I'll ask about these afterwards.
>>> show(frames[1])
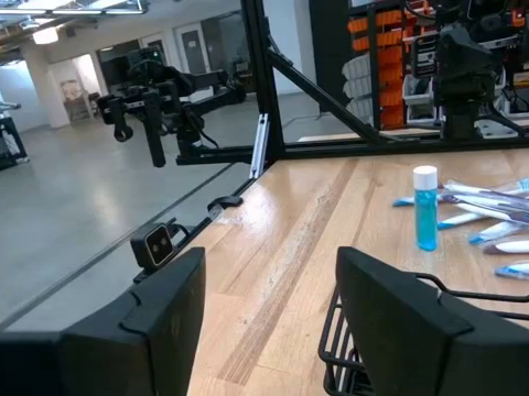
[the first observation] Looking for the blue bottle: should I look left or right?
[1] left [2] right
[2]
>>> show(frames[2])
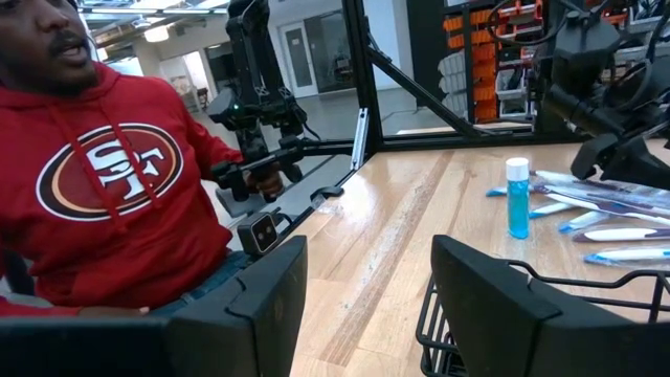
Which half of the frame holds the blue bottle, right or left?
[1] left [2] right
[2]
